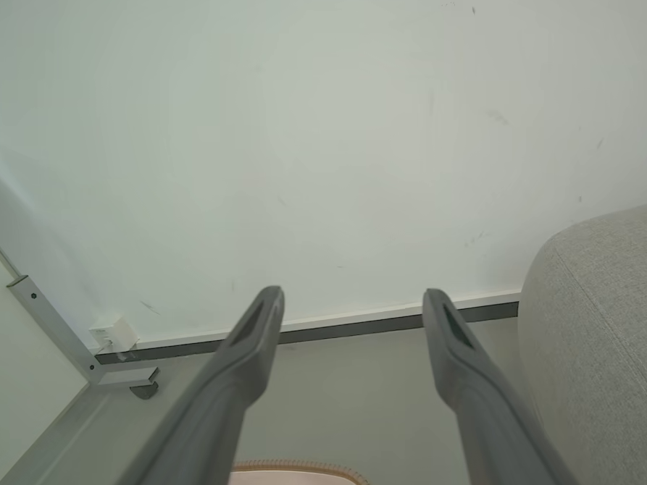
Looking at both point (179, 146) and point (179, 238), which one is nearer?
point (179, 146)

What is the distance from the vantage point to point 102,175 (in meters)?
0.81

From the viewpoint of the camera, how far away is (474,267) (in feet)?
2.37

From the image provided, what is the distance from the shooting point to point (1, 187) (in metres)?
0.89

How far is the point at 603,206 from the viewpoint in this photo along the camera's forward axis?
0.60 m

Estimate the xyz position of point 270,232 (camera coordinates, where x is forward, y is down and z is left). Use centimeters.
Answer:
(79.0, -2.2, 11.5)

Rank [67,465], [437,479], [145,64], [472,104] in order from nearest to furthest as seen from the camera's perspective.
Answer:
[437,479] → [472,104] → [145,64] → [67,465]

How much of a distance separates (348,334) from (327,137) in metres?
0.47

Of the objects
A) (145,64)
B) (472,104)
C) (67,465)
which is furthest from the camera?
(67,465)

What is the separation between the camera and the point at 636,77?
0.51 meters

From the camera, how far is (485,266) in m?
0.71

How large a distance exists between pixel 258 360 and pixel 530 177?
2.218 ft

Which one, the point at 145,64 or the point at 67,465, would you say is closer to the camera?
the point at 145,64

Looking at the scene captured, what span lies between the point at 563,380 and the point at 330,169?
52.1cm

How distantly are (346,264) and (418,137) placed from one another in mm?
305

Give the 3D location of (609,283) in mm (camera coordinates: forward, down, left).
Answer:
(302, 37, -269)

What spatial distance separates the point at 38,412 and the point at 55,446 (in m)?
0.10

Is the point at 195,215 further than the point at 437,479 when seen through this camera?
Yes

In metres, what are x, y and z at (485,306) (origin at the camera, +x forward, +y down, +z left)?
(0.751, 0.142, -0.362)

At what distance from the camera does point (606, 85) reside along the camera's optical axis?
52.7 centimetres

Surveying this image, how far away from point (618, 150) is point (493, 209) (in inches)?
8.81

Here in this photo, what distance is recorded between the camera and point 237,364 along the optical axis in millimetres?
79

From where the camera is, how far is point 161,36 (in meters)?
0.65
